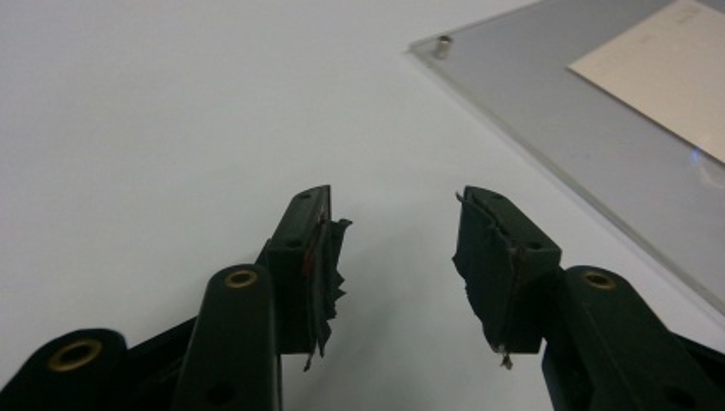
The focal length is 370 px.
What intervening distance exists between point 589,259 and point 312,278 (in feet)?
0.449

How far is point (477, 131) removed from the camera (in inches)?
7.86

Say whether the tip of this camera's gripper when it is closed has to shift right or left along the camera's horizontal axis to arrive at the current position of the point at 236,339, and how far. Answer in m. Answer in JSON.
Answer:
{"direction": "left", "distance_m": 0.029}

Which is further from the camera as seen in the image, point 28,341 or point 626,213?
point 626,213

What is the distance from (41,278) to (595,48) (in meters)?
0.335

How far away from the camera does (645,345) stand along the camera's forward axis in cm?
5.5

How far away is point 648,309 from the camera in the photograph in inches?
2.45

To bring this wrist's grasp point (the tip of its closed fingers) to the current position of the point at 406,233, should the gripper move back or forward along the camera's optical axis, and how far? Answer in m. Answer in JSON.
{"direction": "forward", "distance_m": 0.048}

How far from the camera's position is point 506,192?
177 mm

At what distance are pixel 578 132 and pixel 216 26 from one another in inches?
9.00

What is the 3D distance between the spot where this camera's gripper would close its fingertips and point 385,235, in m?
0.048

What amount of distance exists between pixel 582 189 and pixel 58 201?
237 millimetres

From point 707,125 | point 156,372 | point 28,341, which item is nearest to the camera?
point 156,372

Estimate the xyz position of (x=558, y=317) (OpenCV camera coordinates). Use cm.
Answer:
(3.6, 2.1, 6.9)

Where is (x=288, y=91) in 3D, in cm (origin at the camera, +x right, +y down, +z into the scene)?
(-4.1, -6.3, 20.5)

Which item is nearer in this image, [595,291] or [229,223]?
[595,291]

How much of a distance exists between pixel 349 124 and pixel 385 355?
0.380 ft

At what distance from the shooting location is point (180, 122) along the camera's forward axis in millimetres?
186

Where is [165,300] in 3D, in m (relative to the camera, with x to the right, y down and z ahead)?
(-0.072, 0.034, 0.134)

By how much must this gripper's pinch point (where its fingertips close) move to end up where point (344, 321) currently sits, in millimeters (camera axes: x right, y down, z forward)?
(-16, 40, 24)

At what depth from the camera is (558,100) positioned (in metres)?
0.220

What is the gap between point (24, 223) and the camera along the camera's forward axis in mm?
147

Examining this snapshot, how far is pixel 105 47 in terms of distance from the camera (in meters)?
0.216

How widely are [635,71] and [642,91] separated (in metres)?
0.022

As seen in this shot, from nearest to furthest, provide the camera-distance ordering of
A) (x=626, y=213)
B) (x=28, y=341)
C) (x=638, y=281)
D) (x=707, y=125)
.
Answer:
1. (x=28, y=341)
2. (x=638, y=281)
3. (x=626, y=213)
4. (x=707, y=125)

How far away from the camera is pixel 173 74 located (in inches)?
8.12

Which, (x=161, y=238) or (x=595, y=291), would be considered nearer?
(x=595, y=291)
